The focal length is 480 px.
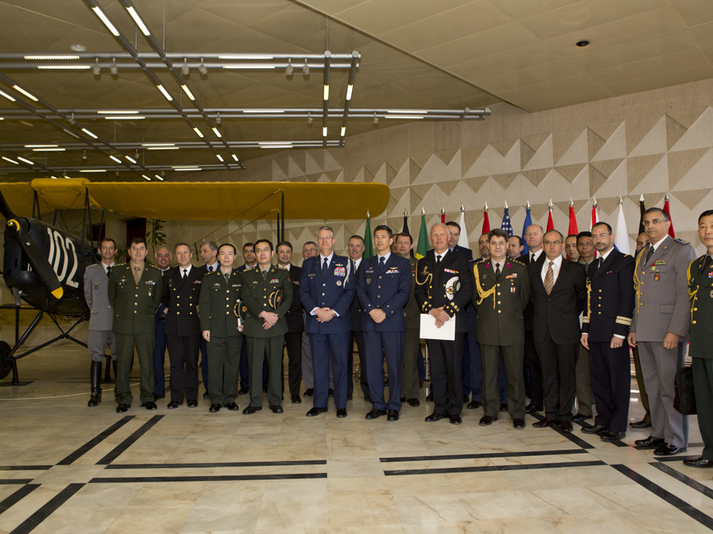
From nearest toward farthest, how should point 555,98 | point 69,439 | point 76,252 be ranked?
point 69,439 < point 76,252 < point 555,98

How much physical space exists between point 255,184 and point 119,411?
9.70 feet

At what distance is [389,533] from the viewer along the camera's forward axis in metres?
2.21

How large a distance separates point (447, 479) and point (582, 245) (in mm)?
2574

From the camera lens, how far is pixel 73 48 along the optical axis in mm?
6678

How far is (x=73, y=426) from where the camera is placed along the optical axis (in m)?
4.13

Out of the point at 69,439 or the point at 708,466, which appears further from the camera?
the point at 69,439

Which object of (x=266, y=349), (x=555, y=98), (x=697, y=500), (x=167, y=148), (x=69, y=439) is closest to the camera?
(x=697, y=500)

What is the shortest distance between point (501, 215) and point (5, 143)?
9.94 m

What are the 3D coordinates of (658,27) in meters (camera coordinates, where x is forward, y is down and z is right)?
(5.08, -2.57, 3.25)

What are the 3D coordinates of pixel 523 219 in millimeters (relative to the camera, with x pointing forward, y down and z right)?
(7829, -788, 2763)

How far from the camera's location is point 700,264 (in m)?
3.01

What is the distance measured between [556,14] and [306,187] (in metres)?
3.33

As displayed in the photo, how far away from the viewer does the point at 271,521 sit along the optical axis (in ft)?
7.68

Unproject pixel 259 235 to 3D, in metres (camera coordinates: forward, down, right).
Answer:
(12.21, -0.80, -2.48)

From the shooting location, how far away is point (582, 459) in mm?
3126

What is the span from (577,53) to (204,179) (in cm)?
1042

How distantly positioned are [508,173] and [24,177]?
12.9 meters

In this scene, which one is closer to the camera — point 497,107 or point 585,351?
point 585,351

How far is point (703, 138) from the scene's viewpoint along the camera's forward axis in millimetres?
6213

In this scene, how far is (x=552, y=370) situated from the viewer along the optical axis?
3.91 m

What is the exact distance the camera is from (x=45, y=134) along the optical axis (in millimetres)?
10303

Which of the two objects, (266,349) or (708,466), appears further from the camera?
(266,349)
